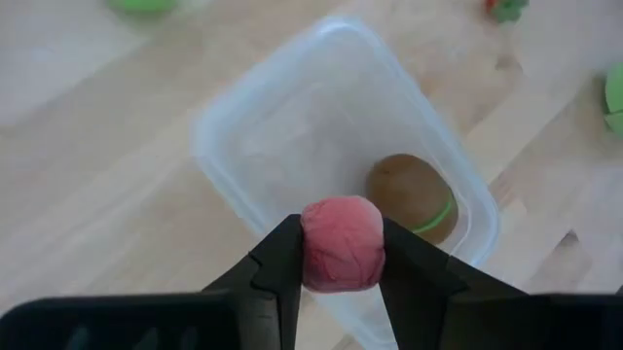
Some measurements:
### Find the real distance, not the image one, between the point at (293,195) and the point at (582,135).
1. 28.3 cm 2. 61.5 cm 3. 133.5 cm 4. 289.8 cm
1

### Depth estimate for the point at (118,36), please.
1. 9.1 cm 2. 4.6 cm 3. 18.2 cm 4. 36.4 cm
3

### Verify: the point at (293,195) has smaller depth from the camera than the point at (582,135).
1. No 2. Yes
2

### i need the depth for the point at (598,280)
1. 56.1 cm 2. 29.8 cm 3. 105.7 cm 4. 199.1 cm
2

